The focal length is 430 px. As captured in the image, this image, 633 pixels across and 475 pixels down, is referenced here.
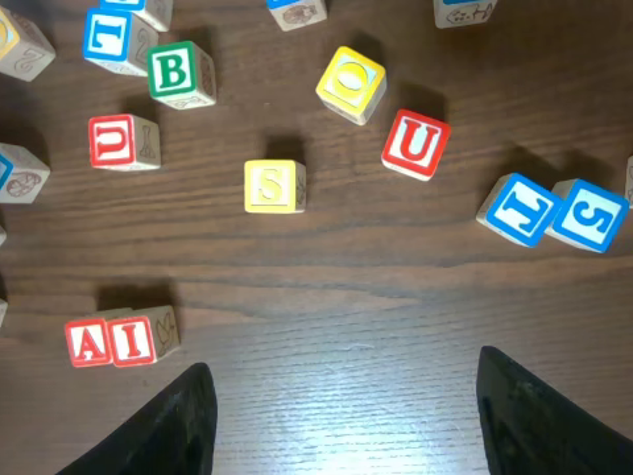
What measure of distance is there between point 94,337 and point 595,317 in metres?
0.307

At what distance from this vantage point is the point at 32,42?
28.3cm

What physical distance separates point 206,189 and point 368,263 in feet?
0.386

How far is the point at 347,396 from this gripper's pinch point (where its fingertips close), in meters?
0.195

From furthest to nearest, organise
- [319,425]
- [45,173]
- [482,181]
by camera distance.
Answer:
[45,173]
[319,425]
[482,181]

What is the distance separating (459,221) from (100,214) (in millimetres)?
241

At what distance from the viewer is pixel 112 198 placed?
30.0 cm

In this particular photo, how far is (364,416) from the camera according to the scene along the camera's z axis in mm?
276

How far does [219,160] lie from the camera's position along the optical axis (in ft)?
0.933

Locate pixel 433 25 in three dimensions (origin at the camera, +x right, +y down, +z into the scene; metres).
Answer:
(0.071, -0.128, 0.254)

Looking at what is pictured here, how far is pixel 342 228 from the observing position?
0.891 ft

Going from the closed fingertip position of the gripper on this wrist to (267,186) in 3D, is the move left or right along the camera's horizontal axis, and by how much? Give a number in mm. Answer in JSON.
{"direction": "left", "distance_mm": 32}

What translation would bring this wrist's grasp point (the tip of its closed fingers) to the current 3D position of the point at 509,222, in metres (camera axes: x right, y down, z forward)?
(0.099, -0.042, 0.128)

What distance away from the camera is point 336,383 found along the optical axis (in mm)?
278

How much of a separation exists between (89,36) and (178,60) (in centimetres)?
6.1

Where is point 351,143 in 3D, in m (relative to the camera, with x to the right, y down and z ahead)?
(0.022, -0.059, 0.268)

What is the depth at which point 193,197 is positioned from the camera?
289 mm

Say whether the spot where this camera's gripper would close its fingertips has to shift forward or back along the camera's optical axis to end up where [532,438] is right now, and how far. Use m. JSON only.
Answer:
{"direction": "back", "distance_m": 0.024}

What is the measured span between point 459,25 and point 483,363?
0.227 m

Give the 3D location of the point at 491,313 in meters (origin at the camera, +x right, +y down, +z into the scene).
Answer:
(0.107, 0.046, 0.257)

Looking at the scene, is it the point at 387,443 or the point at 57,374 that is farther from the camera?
the point at 57,374

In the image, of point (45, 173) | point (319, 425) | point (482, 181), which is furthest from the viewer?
point (45, 173)

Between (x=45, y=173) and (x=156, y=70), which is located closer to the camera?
(x=156, y=70)

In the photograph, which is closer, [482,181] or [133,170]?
[482,181]

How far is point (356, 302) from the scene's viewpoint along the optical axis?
0.272 meters

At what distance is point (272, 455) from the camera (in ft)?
0.948

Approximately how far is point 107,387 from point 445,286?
0.805 feet
